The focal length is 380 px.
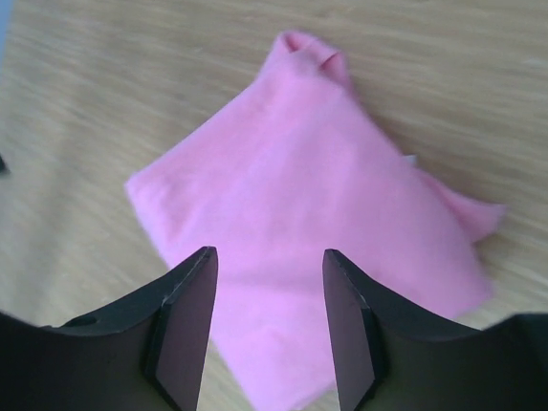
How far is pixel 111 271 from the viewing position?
409 millimetres

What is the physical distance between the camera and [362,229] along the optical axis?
0.751 feet

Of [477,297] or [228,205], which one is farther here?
[228,205]

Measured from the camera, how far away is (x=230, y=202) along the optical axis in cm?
26.1

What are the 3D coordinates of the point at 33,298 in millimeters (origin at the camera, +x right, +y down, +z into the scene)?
(-317, 123, 489)

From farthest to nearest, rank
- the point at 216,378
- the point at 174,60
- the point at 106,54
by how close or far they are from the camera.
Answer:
the point at 106,54
the point at 174,60
the point at 216,378

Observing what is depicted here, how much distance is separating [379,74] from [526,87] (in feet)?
0.294

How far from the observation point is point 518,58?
22.0cm

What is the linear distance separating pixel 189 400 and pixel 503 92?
236 mm

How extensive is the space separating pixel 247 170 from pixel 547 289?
197mm

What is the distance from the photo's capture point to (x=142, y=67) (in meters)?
0.388

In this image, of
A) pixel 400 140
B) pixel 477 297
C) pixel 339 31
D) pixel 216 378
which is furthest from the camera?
pixel 216 378

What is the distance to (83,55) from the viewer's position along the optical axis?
441mm

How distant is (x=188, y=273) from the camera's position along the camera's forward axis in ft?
0.363

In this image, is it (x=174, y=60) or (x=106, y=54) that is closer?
(x=174, y=60)

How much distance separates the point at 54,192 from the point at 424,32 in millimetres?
447

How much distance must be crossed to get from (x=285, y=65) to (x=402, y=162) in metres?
0.118

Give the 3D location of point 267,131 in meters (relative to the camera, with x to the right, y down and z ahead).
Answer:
(-0.005, -0.053, 0.267)

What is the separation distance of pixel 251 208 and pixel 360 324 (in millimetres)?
178

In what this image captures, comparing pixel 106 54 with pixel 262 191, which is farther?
pixel 106 54

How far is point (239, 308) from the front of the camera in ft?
0.826

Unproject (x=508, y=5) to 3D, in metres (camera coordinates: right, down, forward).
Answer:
(0.140, -0.120, 0.223)

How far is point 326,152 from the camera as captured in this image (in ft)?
0.793
